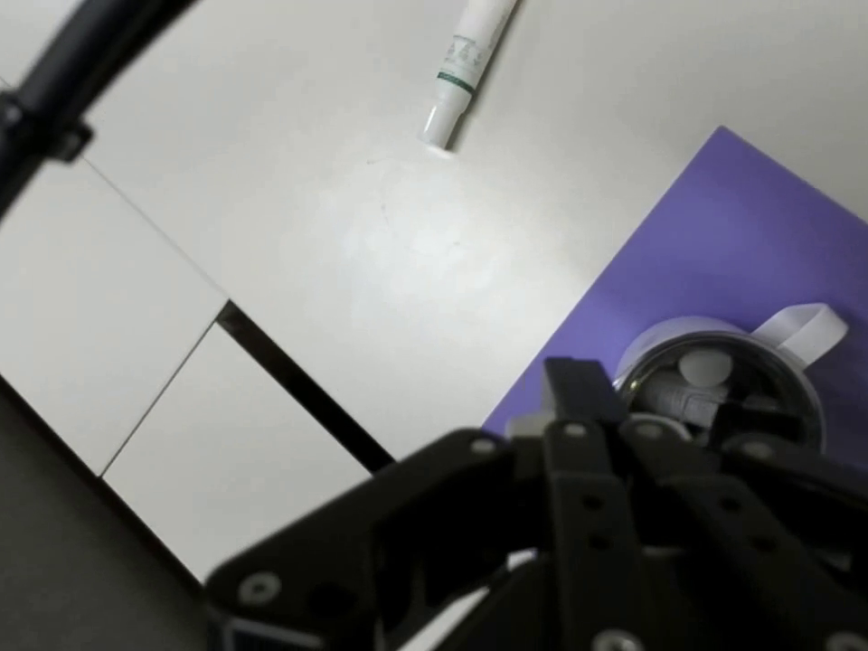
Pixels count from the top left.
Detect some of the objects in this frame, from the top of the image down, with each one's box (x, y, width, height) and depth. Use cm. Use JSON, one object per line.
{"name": "white tube", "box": [420, 0, 96, 148], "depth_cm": 36.6}
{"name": "white mug", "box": [614, 303, 234, 147], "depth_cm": 27.9}

